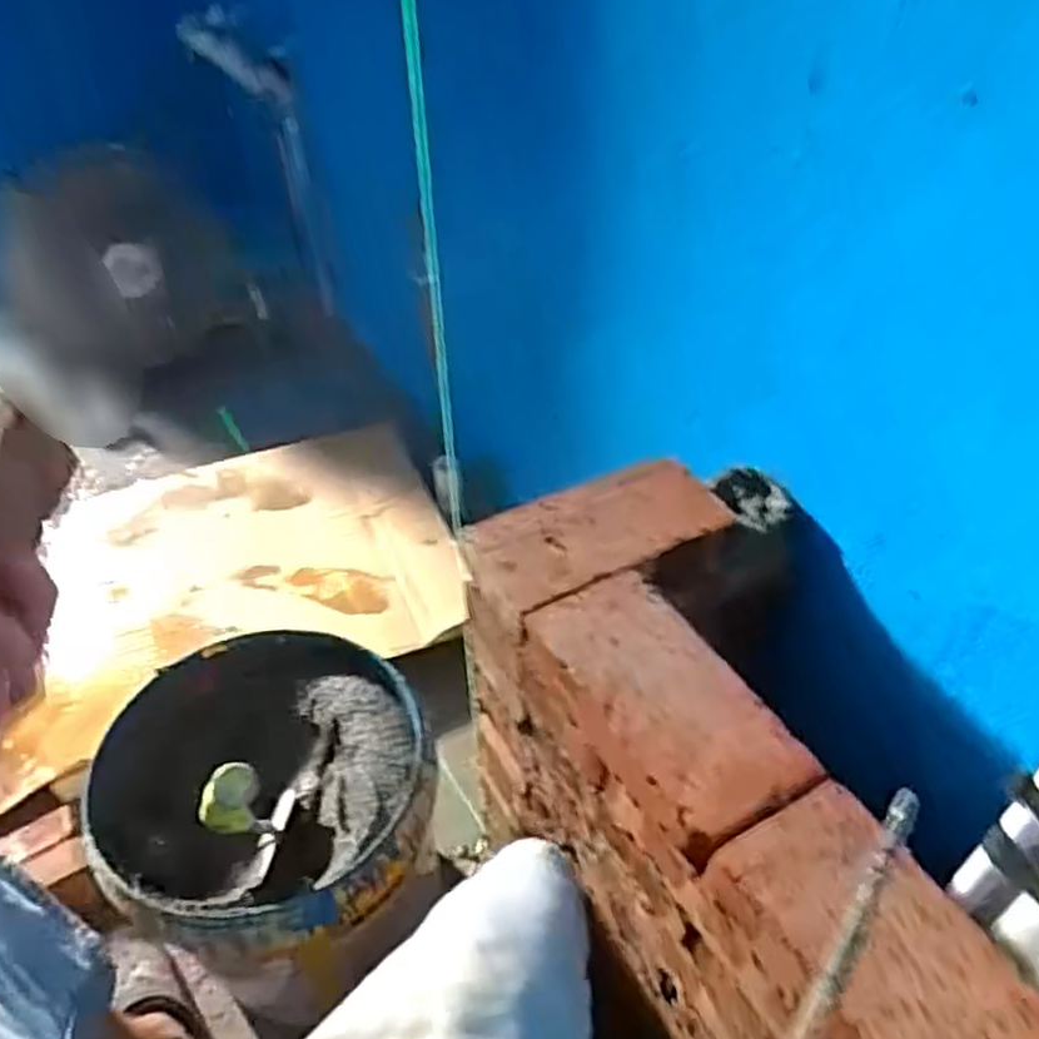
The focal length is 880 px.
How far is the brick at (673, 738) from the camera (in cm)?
65.3
